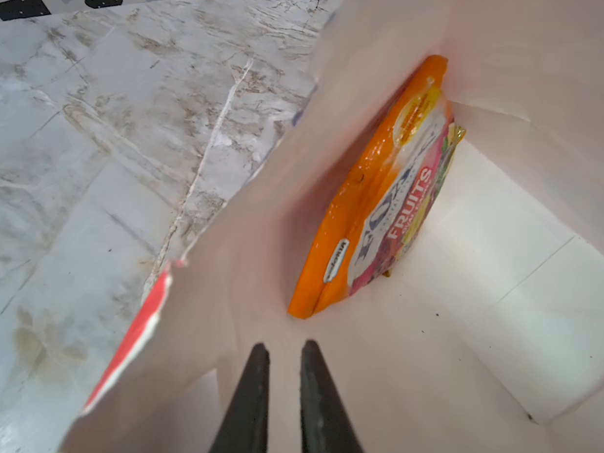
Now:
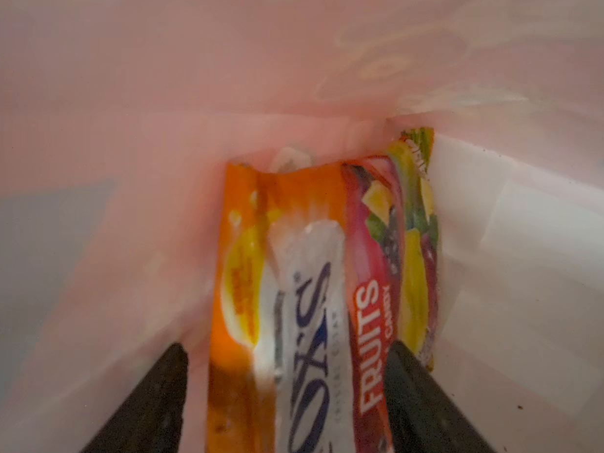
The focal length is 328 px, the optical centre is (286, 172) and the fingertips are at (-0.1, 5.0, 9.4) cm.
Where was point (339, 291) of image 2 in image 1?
[421, 160]
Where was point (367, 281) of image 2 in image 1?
[429, 168]
